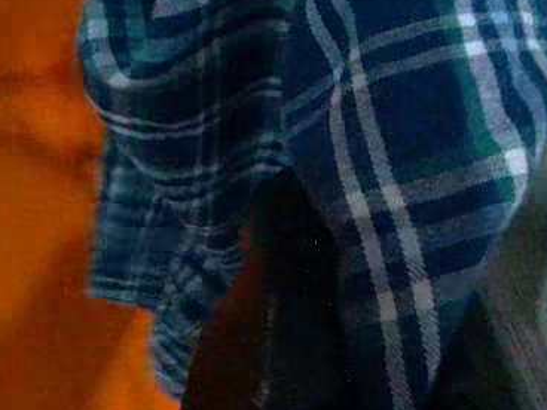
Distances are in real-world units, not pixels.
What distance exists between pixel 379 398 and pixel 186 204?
0.192 feet

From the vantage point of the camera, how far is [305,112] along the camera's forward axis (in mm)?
70

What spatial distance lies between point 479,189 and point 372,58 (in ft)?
0.058

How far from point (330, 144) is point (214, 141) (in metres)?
0.039

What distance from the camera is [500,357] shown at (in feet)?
0.185

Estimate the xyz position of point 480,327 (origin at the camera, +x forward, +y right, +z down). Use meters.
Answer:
(0.058, 0.020, 0.012)

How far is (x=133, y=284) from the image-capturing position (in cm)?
15.3

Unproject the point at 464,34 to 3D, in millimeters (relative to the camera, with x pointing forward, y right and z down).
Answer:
(60, 20, -17)

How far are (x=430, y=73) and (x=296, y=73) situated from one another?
1.9cm

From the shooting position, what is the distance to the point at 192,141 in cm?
10.0

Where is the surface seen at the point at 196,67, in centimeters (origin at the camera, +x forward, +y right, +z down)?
(9.1, -1.2, -2.1)

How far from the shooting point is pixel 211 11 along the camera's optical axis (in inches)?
3.42

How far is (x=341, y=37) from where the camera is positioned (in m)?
0.066

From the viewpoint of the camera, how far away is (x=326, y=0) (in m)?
0.068

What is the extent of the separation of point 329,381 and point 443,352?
1.1 centimetres

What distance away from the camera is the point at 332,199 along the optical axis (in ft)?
0.211

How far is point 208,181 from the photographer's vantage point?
0.105 meters
